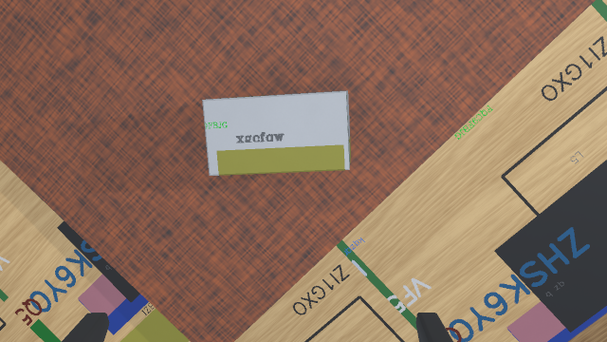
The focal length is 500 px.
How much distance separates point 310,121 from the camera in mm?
261

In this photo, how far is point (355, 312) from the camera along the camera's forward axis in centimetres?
34.0

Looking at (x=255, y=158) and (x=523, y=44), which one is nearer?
(x=255, y=158)

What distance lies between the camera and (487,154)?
0.313 meters

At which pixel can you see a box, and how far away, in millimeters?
(278, 133), 264 millimeters

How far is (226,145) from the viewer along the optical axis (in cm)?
26.8

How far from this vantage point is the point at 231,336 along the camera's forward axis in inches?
13.89

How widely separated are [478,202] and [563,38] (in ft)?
0.364

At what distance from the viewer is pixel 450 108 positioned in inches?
12.24

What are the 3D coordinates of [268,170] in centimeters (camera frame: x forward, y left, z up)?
(26.8, 1.9, 0.0)

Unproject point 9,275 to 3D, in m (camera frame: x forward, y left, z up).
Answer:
(0.364, 0.216, -0.076)

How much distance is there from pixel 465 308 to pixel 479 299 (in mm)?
11

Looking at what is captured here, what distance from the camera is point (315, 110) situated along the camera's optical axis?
0.853 feet

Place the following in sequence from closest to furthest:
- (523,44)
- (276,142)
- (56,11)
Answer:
1. (276,142)
2. (523,44)
3. (56,11)

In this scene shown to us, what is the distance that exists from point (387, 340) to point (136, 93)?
23.9cm

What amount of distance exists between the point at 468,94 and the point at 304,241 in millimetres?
142

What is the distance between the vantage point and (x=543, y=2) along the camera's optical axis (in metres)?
0.295

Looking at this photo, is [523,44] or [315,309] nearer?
[523,44]
